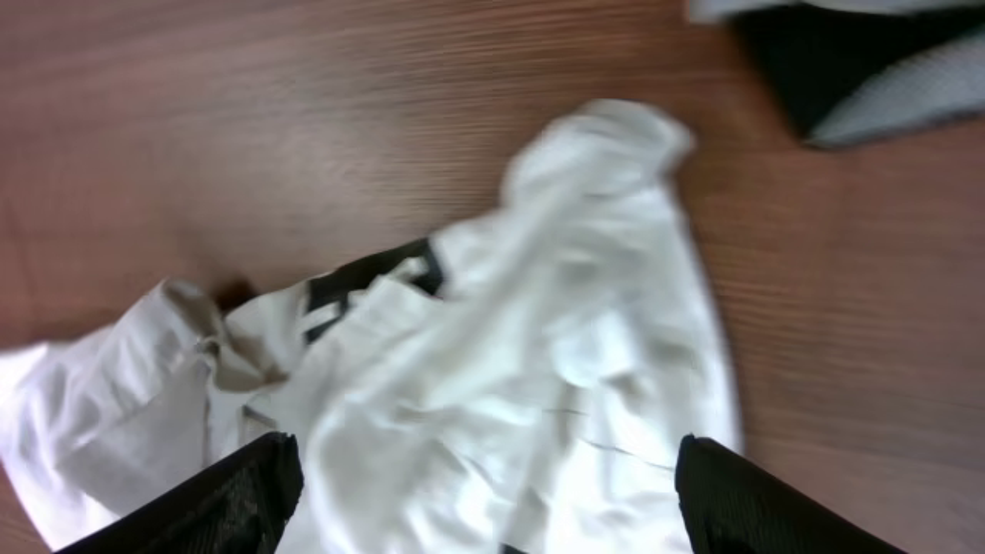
[request] Would the tool's pointing direction hit within 40 millimeters of the white garment at (508, 402)? True or false?
[reply] False
[request] Going 39 millimeters along the direction the fingers point: short of the white garment at (508, 402) still? True or false?
[reply] True
